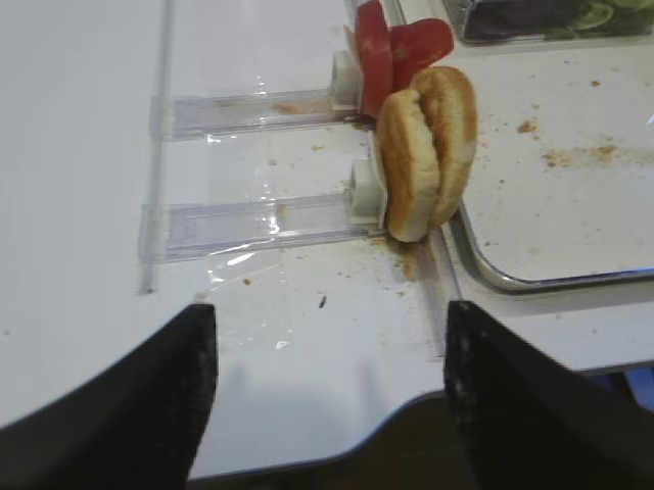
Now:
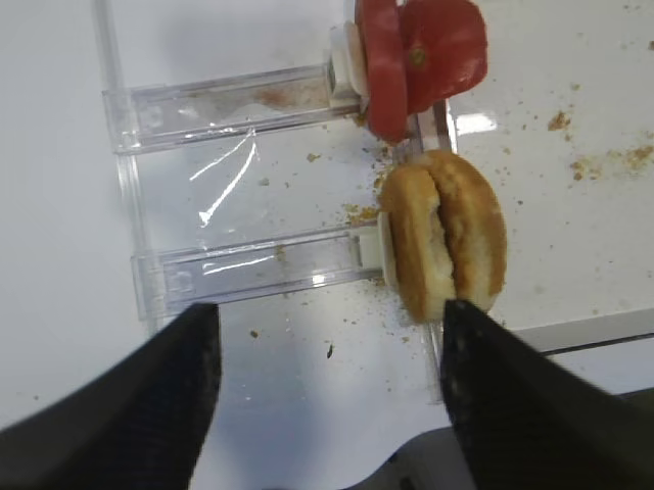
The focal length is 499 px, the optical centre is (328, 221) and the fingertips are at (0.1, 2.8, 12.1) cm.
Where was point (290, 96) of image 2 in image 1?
[301, 108]
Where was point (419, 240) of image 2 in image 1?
[403, 119]
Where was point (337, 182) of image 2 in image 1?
[337, 165]
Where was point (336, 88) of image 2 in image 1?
[337, 89]
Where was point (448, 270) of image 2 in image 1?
[429, 135]
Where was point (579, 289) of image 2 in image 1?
[572, 251]
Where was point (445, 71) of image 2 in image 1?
[421, 53]
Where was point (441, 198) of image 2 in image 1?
[422, 94]
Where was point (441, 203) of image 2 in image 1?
[422, 96]
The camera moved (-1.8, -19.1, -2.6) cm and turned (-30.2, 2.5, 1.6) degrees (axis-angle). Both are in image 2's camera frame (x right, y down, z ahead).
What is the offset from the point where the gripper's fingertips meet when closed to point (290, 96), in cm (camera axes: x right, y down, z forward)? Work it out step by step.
Same point in image 1: (301, 108)
Lens distortion: small
Corrected for the turn = (301, 108) rotated by (30.2, -2.5, -1.6) degrees = (257, -243)
Shift in y = -243 - 96 = -339 px
Pixels from centre = -243 - 221 = -464 px
Depth = (focal length * move down - pixels from centre * move ahead) / shift = (499 * (-19.1) - (-464) * (-2.6)) / (-339) = (-9530.9 - 1206.4) / (-339) = -10737.3 / (-339) = 31.7 cm
Right of the camera = (x - centre x) * depth / focal length = (290 - 328) * 31.7 / 499 = -2.4 cm
Down from the camera = (y - centre y) * depth / focal length = (96 - 221) * 31.7 / 499 = -7.9 cm
From the fingertips = (right, down, depth) - fingertips = (-2.4, -7.9, 31.7) - (0.1, 2.8, 12.1) = (-2.5, -10.7, 19.6) cm
Between the fingers? no
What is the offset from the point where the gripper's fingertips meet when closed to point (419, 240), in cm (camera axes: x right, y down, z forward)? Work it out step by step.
Same point in image 1: (403, 119)
Lens distortion: small
Corrected for the turn = (403, 119) rotated by (30.2, -2.5, -1.6) degrees = (392, -225)
Shift in y = -225 - 240 = -465 px
Pixels from centre = -225 - 221 = -446 px
Depth = (focal length * move down - pixels from centre * move ahead) / shift = (499 * (-19.1) - (-446) * (-2.6)) / (-465) = (-9530.9 - 1159.6) / (-465) = -10690.5 / (-465) = 23.0 cm
Right of the camera = (x - centre x) * depth / focal length = (419 - 328) * 23.0 / 499 = 4.2 cm
Down from the camera = (y - centre y) * depth / focal length = (240 - 221) * 23.0 / 499 = 0.9 cm
From the fingertips = (right, down, depth) - fingertips = (4.2, 0.9, 23.0) - (0.1, 2.8, 12.1) = (4.1, -1.9, 10.9) cm
Between the fingers? no
